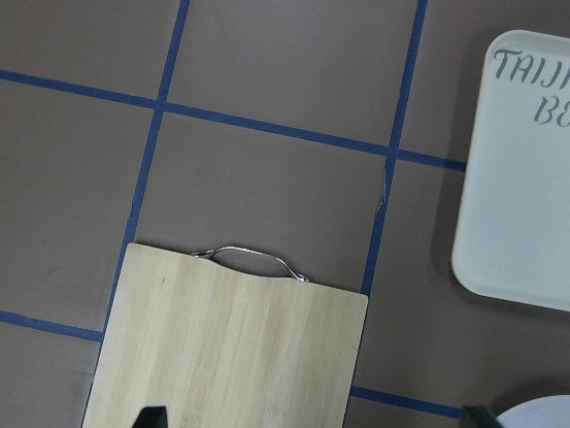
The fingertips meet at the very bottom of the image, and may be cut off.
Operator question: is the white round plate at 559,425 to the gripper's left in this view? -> nope
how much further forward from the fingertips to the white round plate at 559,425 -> about 10.2 in
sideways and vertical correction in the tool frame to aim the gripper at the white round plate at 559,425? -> right: 9.7 in, then down: 5.2 in
